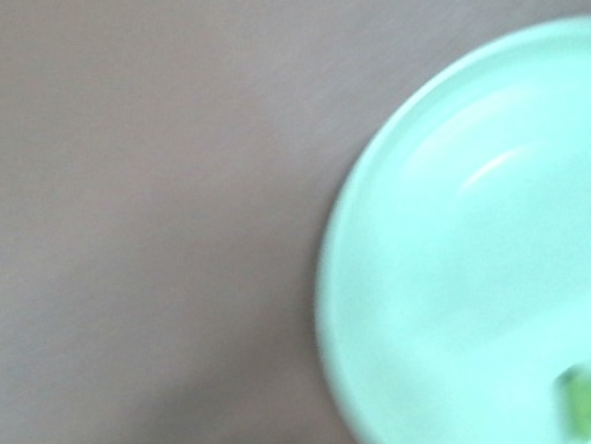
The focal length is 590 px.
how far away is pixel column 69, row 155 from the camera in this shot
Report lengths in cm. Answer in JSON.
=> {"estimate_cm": 24.7}
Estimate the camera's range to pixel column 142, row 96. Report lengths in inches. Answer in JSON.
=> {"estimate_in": 9.6}
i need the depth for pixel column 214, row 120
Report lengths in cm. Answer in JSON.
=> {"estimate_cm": 24.2}
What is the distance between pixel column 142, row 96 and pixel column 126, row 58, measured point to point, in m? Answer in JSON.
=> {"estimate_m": 0.015}
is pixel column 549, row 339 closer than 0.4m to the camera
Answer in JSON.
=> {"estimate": true}
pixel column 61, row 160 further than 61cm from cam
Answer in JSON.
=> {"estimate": false}
